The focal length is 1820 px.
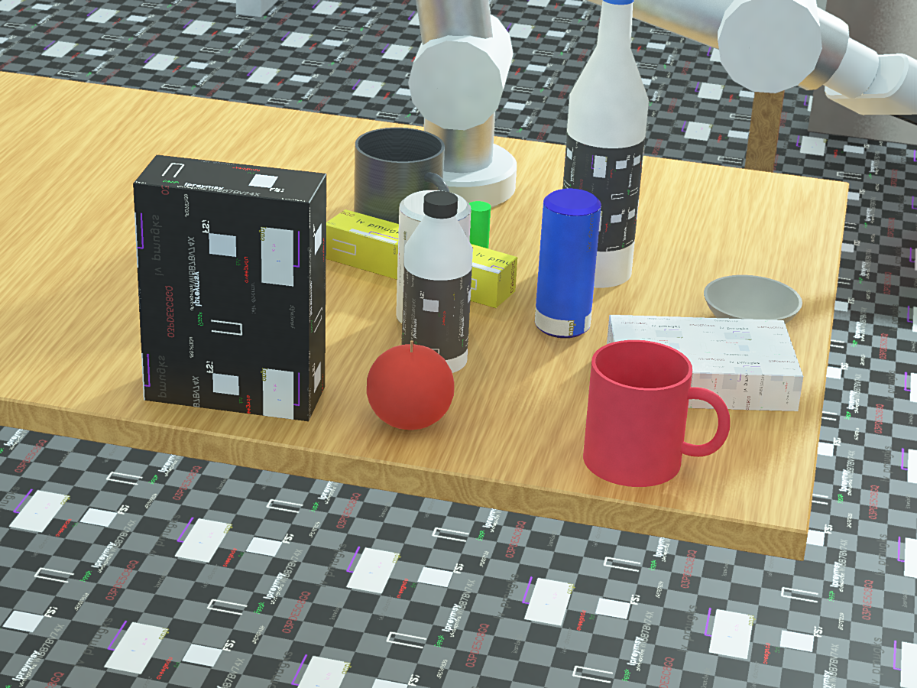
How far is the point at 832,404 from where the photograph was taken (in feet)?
9.659

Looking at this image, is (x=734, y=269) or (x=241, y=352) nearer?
(x=241, y=352)

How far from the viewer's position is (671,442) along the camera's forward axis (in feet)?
4.875

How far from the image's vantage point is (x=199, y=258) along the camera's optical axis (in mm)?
1502

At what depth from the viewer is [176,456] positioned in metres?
2.726

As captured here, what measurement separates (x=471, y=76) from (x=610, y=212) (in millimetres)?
229

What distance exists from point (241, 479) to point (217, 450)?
45.03 inches

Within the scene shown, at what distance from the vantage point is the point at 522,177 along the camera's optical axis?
6.659 ft

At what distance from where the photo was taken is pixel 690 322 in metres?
1.671

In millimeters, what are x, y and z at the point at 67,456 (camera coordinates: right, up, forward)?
(-584, -168, 2714)

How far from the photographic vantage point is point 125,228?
1.874 meters

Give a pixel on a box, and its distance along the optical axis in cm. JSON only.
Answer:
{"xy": [726, 357], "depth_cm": 161.6}

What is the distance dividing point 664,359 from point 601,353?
55mm

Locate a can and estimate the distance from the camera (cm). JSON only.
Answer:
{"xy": [567, 262], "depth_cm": 166.7}

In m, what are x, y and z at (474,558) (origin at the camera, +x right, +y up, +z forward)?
(0.023, -0.299, 2.534)

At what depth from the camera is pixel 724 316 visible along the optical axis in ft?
5.623

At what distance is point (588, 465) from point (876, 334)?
1.758 m

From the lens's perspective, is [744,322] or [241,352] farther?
[744,322]
